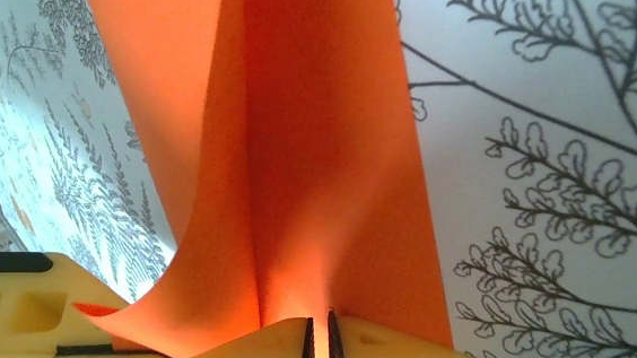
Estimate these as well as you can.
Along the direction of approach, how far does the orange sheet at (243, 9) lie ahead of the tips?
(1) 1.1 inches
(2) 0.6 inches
(2) 0.6 inches
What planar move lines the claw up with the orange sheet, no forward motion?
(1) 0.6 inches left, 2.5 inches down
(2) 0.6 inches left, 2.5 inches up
(2) 0.6 inches left, 2.5 inches up
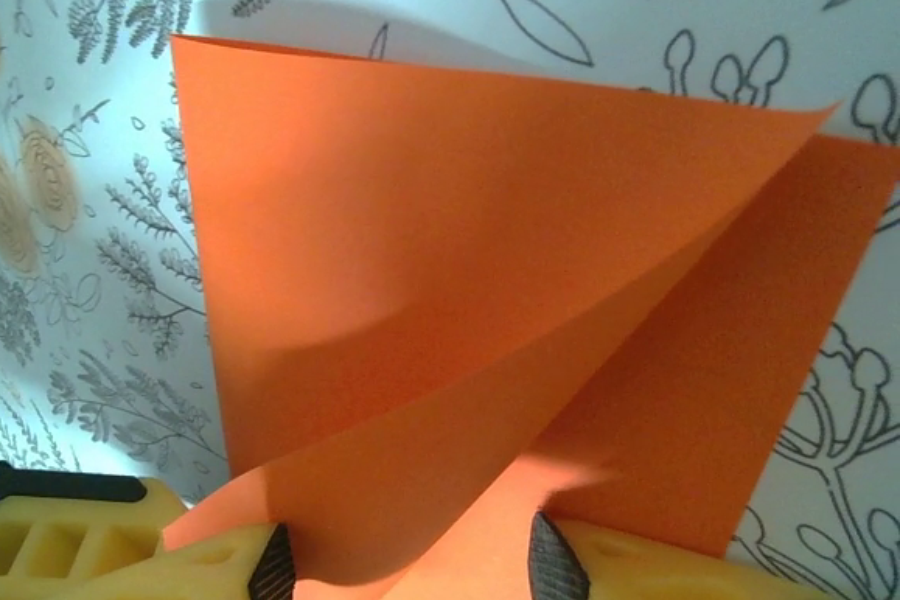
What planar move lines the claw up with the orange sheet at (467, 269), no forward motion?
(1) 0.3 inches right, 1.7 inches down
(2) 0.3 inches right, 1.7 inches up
(2) 0.3 inches right, 1.7 inches up
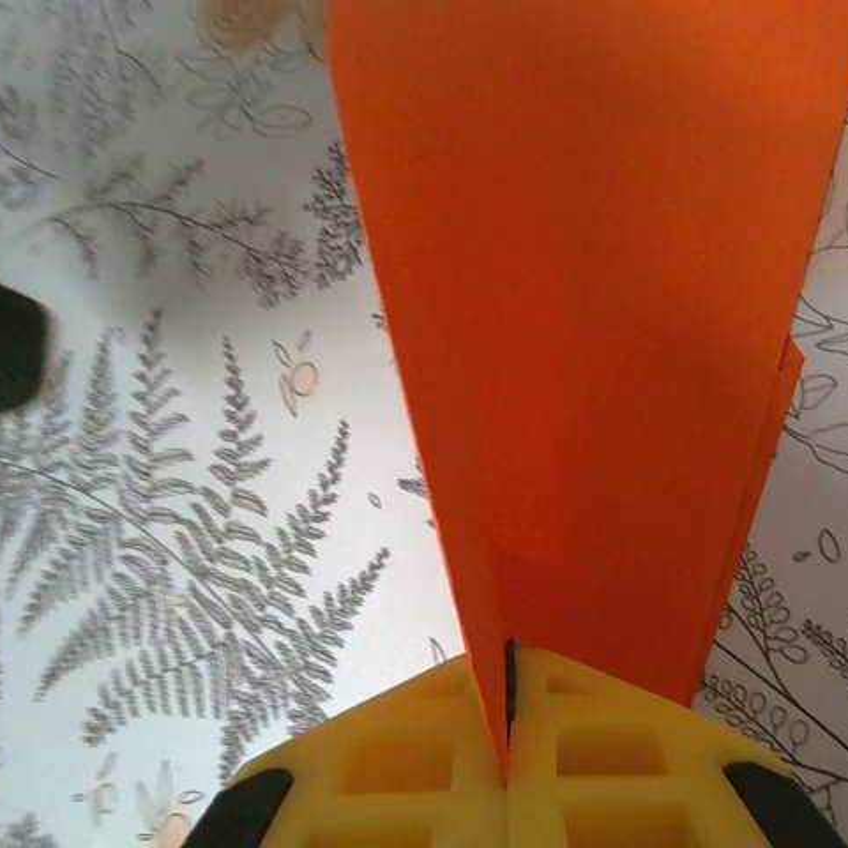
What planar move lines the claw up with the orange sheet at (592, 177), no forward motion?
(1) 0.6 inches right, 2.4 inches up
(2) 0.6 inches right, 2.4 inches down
(1) 0.6 inches right, 2.4 inches up
